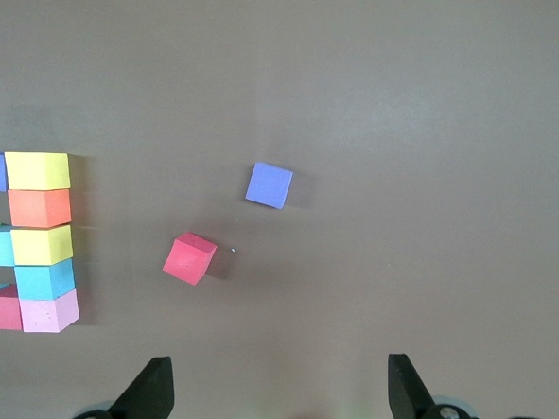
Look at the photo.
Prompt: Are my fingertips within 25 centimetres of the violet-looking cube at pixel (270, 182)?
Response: no

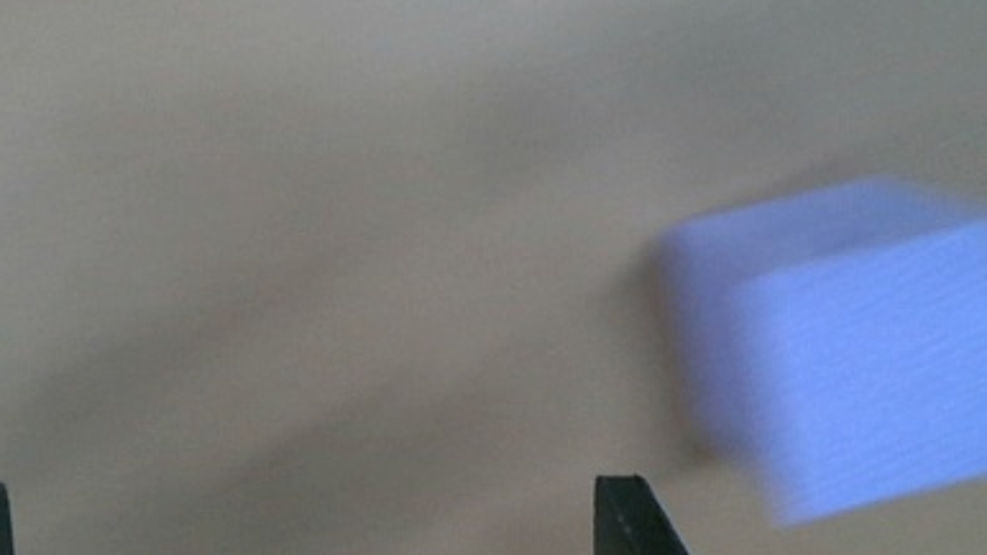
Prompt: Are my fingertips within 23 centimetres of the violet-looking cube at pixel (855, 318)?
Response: yes

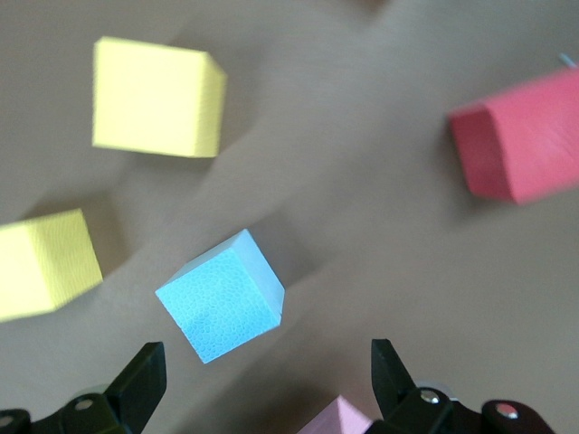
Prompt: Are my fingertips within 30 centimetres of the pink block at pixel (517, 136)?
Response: yes

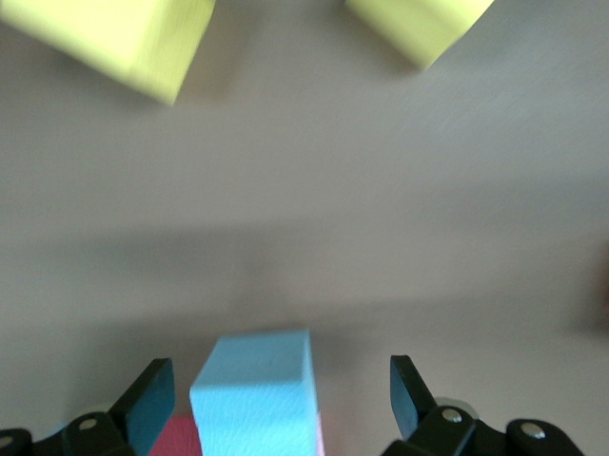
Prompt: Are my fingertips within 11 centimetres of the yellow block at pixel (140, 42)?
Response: no

